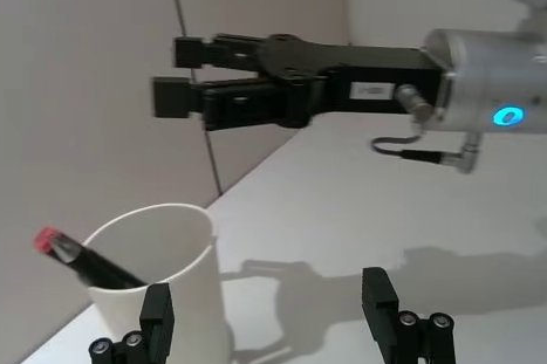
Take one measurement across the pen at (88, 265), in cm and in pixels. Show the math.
True size ~ 1.7 cm
Opposite edges: (80, 279), (96, 252)
Size in pixels = sqrt((96 - 80)**2 + (279 - 252)**2) = 31 px
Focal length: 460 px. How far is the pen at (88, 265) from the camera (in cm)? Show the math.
Distance = focal length * true size / size in pixels = 460 * 1.7 / 31 = 25.2 cm
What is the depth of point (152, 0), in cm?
44.1
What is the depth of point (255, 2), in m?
0.568
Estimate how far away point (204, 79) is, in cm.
51.3
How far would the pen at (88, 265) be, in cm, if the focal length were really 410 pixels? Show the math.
Distance = focal length * true size / size in pixels = 410 * 1.7 / 31 = 22.5 cm
